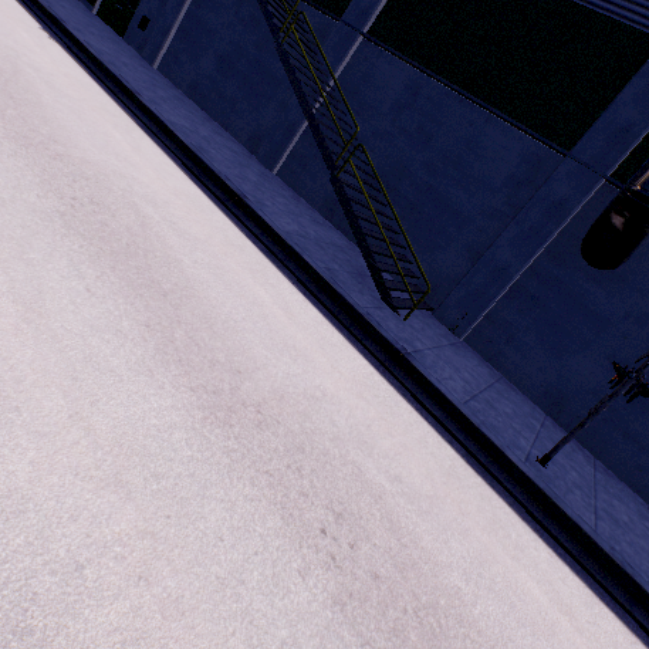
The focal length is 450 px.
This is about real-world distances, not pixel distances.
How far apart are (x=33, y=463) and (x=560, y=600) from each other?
5589 millimetres

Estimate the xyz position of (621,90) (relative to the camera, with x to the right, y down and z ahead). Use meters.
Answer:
(6.70, -5.31, 9.86)

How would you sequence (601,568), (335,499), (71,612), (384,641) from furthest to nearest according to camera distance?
(601,568)
(335,499)
(384,641)
(71,612)

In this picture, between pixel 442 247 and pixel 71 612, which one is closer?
pixel 71 612

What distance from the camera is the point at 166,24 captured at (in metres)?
17.0

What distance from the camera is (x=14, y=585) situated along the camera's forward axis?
2.38m

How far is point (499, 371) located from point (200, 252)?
315 inches

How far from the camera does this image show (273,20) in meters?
11.3

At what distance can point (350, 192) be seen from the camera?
43.8ft

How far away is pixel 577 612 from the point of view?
17.8 feet

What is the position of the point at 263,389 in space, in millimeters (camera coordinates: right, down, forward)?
(-667, 688, 5041)

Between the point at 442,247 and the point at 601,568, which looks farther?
the point at 442,247

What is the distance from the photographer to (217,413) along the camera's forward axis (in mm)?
4281

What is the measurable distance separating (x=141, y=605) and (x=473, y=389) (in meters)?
7.36

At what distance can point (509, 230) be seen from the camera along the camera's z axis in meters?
11.0

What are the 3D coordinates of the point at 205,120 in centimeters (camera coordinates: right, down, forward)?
(-408, -705, 1499)

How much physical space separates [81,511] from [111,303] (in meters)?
2.30

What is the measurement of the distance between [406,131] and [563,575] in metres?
10.8

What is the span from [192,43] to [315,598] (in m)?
19.0

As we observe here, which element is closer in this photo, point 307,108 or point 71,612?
point 71,612

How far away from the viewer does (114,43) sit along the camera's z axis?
16.4 meters

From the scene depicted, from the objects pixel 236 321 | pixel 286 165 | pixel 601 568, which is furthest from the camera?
pixel 286 165

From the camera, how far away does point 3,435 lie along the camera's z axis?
290cm
